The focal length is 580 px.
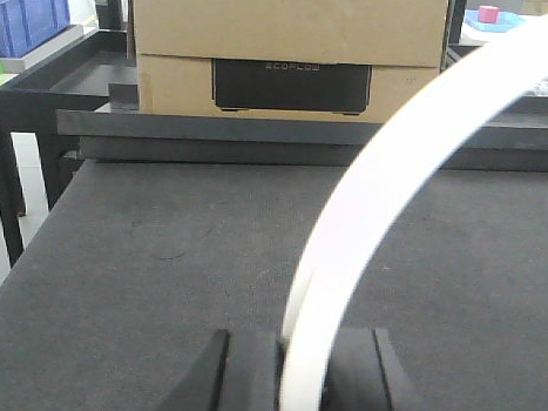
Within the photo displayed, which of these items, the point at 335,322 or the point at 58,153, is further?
the point at 58,153

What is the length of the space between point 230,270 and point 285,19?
382mm

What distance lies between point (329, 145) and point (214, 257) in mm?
289

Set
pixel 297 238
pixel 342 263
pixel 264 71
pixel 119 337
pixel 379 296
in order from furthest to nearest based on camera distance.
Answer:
1. pixel 264 71
2. pixel 297 238
3. pixel 379 296
4. pixel 119 337
5. pixel 342 263

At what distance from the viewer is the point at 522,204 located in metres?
0.852

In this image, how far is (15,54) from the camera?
1.459m

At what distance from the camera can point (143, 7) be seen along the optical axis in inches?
33.16

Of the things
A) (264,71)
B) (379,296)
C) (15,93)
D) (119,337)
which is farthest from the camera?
(15,93)

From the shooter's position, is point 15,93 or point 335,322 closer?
point 335,322

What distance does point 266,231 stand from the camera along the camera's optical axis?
76.0 centimetres

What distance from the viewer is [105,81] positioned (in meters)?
1.328

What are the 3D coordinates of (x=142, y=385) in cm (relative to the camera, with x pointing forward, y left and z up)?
(52.0, 11.6, -16.0)

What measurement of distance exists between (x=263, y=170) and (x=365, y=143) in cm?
16.5

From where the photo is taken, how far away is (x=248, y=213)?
2.625 ft

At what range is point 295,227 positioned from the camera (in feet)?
2.532

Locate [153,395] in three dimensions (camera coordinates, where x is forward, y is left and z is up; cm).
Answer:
(51.1, 10.5, -16.5)

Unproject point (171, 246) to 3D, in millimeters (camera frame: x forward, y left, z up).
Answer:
(725, 127, -50)

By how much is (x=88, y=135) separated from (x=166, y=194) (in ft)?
0.562

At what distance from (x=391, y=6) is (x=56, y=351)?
2.073 ft

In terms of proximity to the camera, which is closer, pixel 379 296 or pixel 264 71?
pixel 379 296

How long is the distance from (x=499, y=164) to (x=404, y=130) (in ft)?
2.966

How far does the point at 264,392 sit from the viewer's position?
0.086m

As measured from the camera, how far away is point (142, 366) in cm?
54.1
